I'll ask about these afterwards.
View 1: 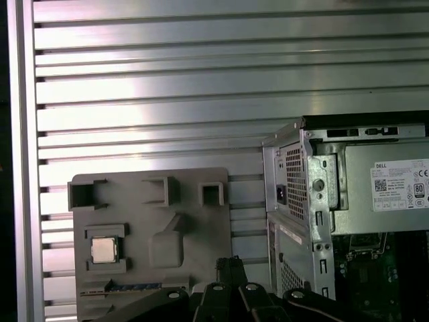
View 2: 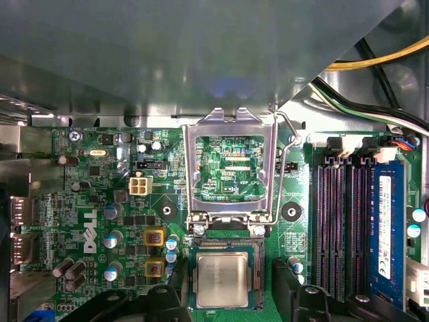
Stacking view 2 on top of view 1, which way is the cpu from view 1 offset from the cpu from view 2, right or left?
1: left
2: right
1
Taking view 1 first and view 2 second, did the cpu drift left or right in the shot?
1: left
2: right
2
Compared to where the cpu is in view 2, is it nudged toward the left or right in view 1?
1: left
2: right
1
